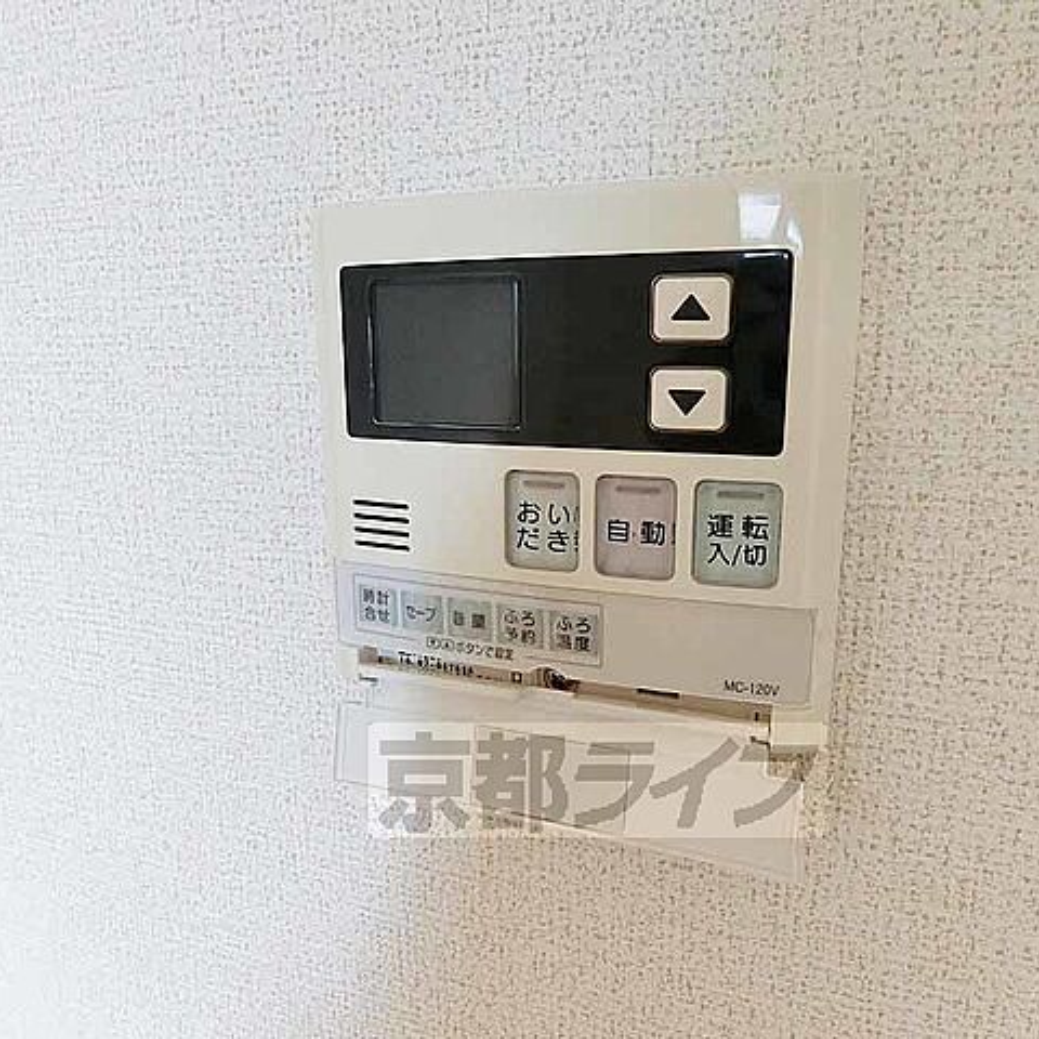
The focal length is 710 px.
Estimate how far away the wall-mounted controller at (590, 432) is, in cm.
17.1
